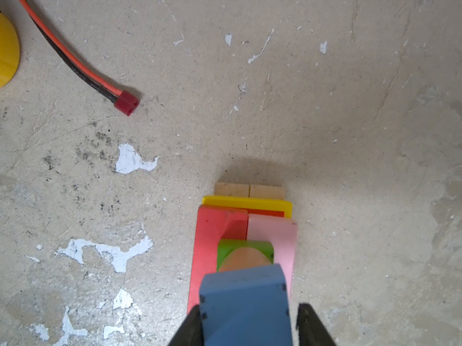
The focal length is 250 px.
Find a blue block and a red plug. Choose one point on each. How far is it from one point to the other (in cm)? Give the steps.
Blue block: at (247, 333), depth ~ 8.4 cm
Red plug: at (126, 103), depth ~ 17.6 cm
Difference in the image plane ~ 13.1 cm
Depth difference = 17.6 - 8.4 = 9.2 cm
Distance = sqrt(difference in the image plane**2 + depth difference**2) = sqrt(13.1**2 + 9.2**2) = 16.0 cm
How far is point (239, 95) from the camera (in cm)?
18.7
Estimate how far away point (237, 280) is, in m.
0.088
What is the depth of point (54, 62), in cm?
18.1
